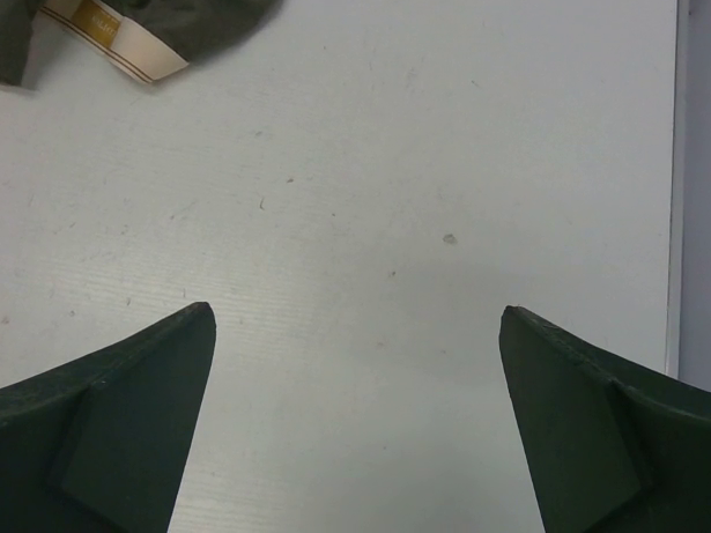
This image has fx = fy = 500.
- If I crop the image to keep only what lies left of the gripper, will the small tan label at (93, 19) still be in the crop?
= yes
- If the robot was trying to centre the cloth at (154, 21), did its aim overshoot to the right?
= yes
